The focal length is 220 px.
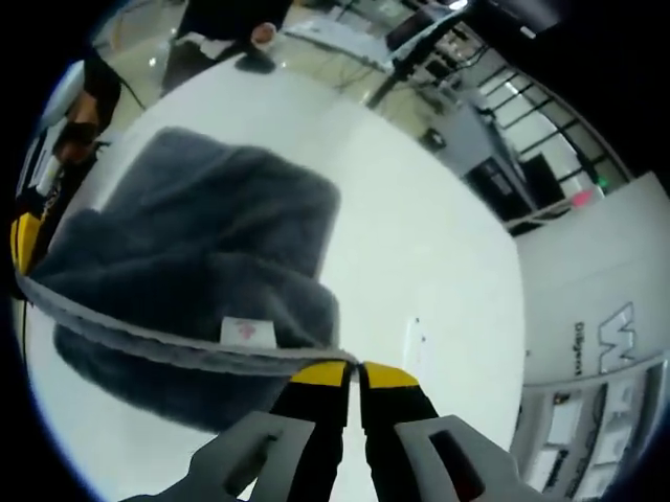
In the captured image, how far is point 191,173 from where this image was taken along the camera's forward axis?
8.39 inches

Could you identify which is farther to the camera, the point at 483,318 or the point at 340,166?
the point at 483,318

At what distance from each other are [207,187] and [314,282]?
0.180 m

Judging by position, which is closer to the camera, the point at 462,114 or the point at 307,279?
the point at 307,279

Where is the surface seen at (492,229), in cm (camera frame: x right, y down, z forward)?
(49.1, -10.5, 63.4)

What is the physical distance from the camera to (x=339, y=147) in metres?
0.371

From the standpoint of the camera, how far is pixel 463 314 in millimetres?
406

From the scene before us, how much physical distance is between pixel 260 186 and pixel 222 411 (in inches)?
10.72

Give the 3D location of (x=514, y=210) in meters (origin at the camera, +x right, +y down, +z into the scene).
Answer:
(1.895, -0.567, 1.963)

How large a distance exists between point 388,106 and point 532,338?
10.414 feet

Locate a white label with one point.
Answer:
(246, 333)

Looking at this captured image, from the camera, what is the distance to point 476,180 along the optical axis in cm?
186.2

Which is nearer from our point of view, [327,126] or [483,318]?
[327,126]

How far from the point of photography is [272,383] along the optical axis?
0.195 metres

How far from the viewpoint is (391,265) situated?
1.121 ft

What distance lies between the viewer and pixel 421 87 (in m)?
2.871

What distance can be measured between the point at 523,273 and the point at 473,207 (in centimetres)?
210.3

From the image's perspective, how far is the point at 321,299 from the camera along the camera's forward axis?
0.259 metres
